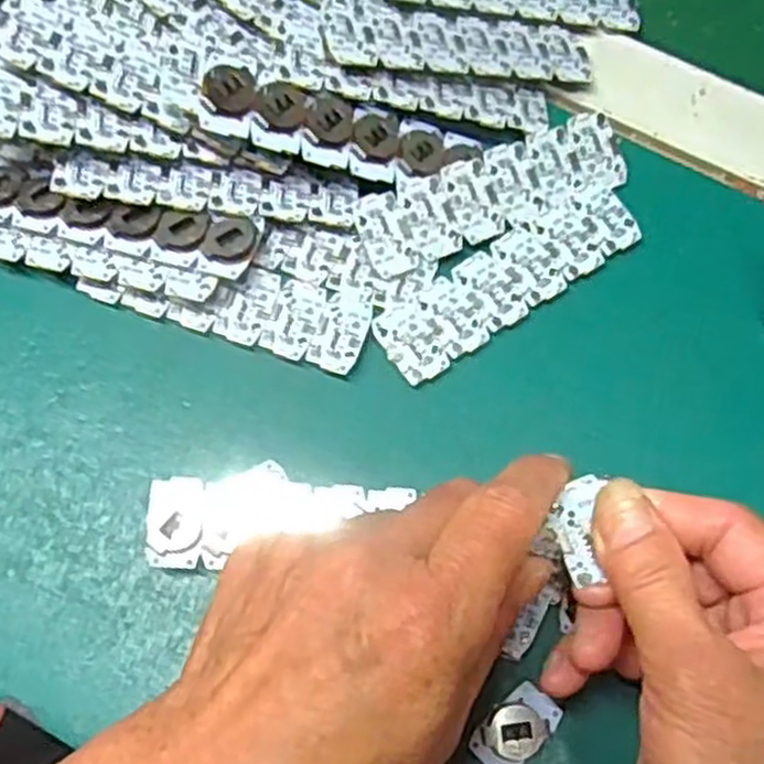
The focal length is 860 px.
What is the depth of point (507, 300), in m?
0.32
